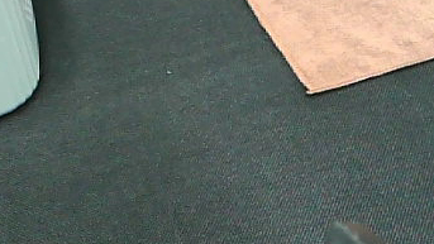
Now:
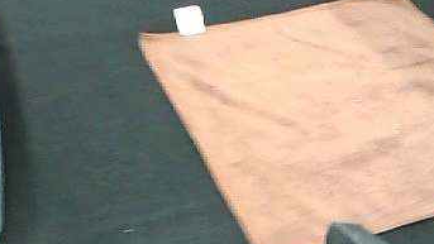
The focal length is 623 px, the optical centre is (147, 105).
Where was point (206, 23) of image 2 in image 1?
out of view
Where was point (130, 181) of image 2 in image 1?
[168, 24]
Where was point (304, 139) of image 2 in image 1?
out of view
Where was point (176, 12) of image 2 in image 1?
out of view
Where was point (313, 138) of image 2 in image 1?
out of view
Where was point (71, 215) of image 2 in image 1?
[110, 60]
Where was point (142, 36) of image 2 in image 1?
out of view
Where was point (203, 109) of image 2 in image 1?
out of view
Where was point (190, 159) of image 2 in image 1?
out of view
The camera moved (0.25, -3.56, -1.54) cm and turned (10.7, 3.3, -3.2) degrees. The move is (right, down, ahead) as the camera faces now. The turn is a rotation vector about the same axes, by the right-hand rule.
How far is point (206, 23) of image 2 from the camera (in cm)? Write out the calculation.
Match in image 1: out of view, so can't triangulate
Depth ≈ 74.2 cm
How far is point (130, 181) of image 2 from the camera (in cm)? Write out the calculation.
Match in image 1: (168, 24)
Lens distortion: small
Corrected for the turn = (168, 24) rotated by (-10.7, -3.3, 3.2) degrees = (133, 141)
Shift in y = 141 - 181 = -40 px
Pixels from centre = 141 - 105 = 36 px
Depth = (focal length * move down - pixels from centre * move ahead) / shift = (623 * (-3.56) - 36 * (-1.54)) / (-40) = (-2217.88 - (-55.44)) / (-40) = -2162.44 / (-40) = 54.1 cm
